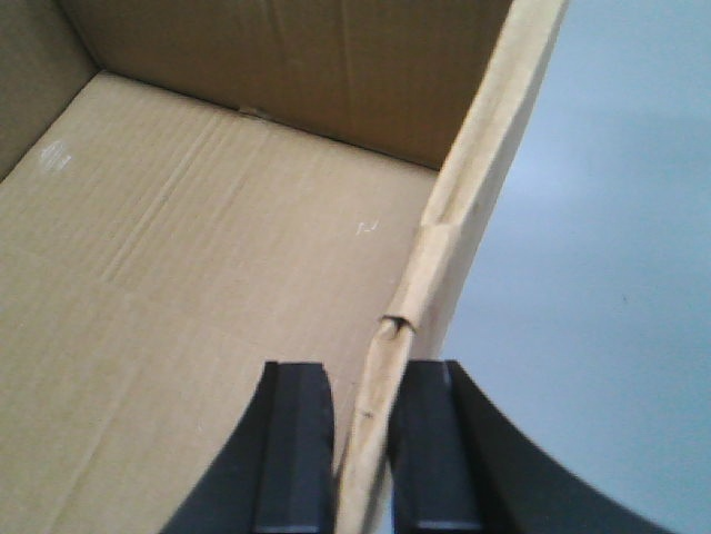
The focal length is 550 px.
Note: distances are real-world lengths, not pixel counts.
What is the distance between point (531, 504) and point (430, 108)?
250 millimetres

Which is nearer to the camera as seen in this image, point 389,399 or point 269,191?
point 389,399

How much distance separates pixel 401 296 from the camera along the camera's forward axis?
10.3cm

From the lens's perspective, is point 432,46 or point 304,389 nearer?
point 304,389

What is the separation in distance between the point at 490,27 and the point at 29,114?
296 millimetres

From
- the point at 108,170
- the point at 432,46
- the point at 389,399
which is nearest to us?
the point at 389,399

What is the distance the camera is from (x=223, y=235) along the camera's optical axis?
326 millimetres

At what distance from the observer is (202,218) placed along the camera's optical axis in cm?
33.3

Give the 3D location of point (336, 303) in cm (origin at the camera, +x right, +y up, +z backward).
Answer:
(-1.0, -3.0, -30.0)

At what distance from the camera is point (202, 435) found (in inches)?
10.67

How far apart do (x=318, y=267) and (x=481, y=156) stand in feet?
0.683

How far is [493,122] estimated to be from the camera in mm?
115

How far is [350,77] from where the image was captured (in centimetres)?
29.7

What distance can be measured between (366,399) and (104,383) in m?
0.237

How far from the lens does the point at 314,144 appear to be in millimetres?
354

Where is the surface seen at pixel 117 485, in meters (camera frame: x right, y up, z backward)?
(-0.113, -0.113, -0.265)

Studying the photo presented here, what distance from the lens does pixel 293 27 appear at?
285 mm
